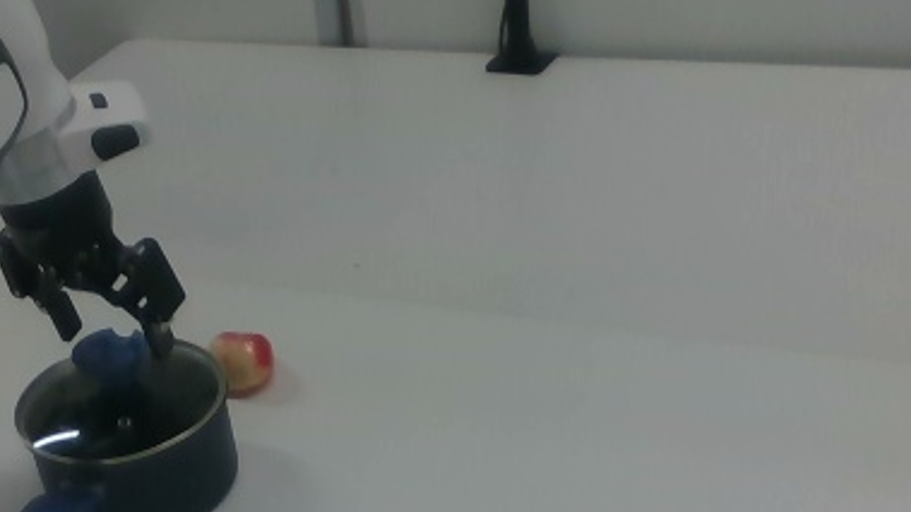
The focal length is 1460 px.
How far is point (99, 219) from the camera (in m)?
1.04
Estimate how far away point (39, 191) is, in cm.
98.9
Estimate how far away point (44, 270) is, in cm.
107.8
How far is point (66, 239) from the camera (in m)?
1.02
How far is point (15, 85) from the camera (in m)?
0.91
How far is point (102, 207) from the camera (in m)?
1.04
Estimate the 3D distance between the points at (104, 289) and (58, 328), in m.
0.10
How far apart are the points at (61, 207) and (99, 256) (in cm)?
5.3
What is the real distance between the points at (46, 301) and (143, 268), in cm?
12.1
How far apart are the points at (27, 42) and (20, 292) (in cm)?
24.8
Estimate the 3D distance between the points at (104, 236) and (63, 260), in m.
0.05
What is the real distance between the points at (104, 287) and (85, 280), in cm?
1.5
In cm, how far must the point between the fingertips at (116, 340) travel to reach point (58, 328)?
4.7
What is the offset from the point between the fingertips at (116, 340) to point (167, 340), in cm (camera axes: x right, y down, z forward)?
4.3, 0.1, -4.0
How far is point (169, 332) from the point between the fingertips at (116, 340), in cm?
6.0
